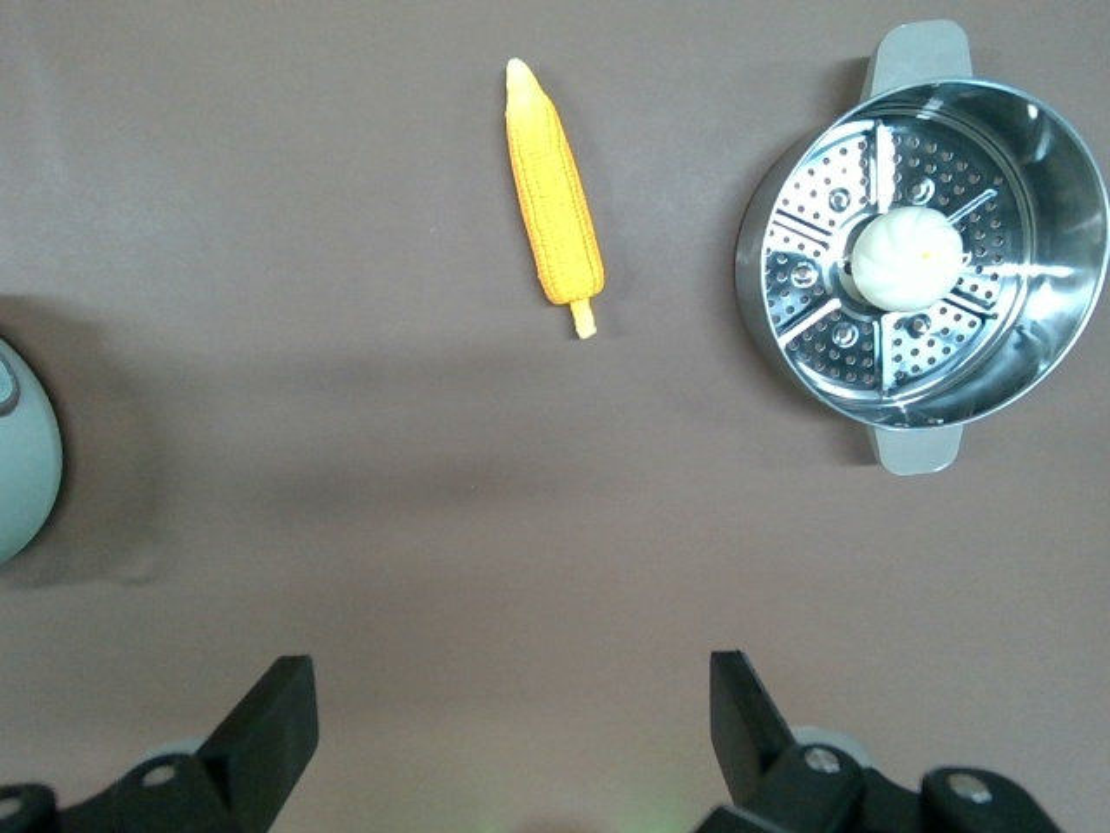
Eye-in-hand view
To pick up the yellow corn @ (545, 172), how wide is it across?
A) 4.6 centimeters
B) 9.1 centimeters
A
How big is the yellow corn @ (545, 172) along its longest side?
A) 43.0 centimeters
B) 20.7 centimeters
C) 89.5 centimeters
B
